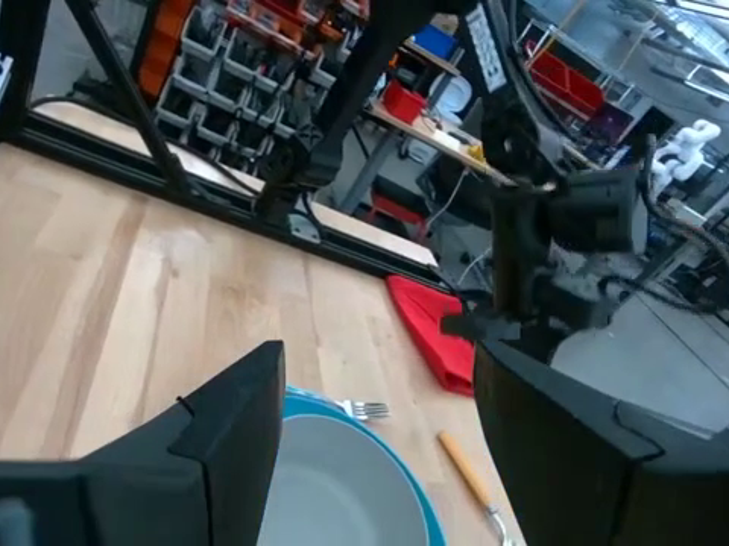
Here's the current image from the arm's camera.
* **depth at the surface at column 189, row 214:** 0.66 metres
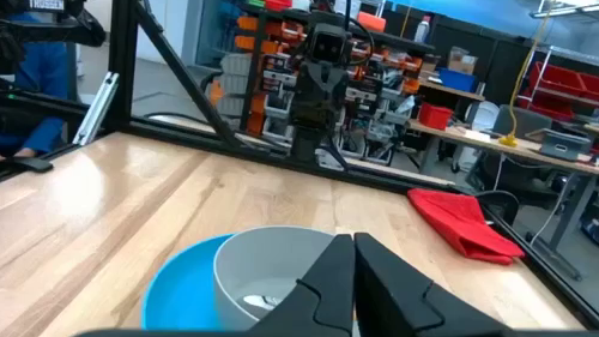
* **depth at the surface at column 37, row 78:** 1.29 metres
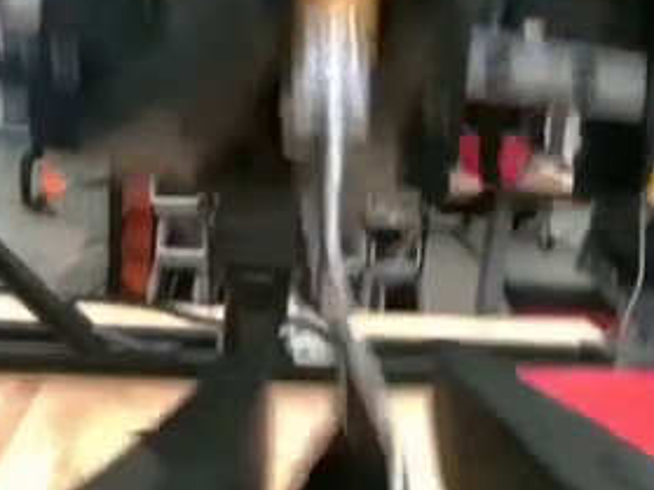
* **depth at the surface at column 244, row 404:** 0.08 metres
